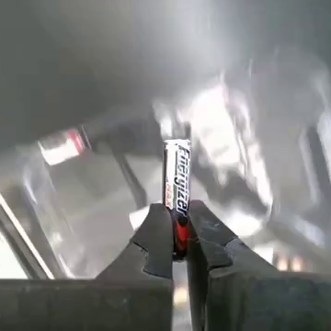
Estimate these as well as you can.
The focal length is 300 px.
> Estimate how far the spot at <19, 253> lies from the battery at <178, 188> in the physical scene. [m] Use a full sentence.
A straight line from the battery at <178, 188> to the spot at <19, 253> would be 0.266 m long.
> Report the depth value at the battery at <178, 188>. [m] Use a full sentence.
The range from the camera to the battery at <178, 188> is 0.103 m.
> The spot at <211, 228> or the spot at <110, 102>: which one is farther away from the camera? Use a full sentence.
For the spot at <211, 228> versus the spot at <110, 102>, the deeper object is the spot at <110, 102>.
